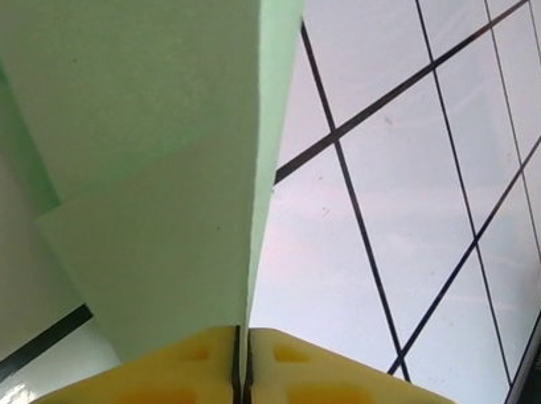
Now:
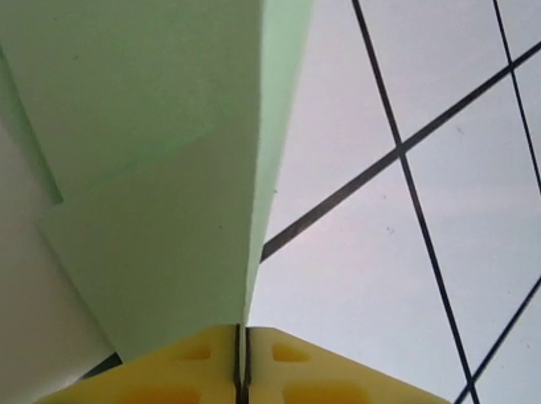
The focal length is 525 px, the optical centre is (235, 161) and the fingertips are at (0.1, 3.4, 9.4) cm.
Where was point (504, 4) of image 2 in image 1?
[428, 16]
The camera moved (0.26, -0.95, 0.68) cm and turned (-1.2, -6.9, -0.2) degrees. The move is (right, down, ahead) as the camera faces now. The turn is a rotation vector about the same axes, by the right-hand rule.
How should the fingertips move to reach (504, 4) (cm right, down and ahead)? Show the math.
In image 1: (428, 16)
Lens distortion: small
Without the rotation = (428, 16) rotated by (1.2, 6.9, 0.2) degrees = (506, -3)
Parallax in y = -3 − 4 = -7 px, too small to triangulate
Depth by eye ≈ 24.1 cm
Right of the camera ≈ 12.5 cm
Down from the camera ≈ -7.3 cm
Offset = (right, down, depth) − fingertips = (12.5, -7.3, 24.1) − (0.1, 3.4, 9.4) = (12.4, -10.7, 14.7) cm
Between the fingers? no
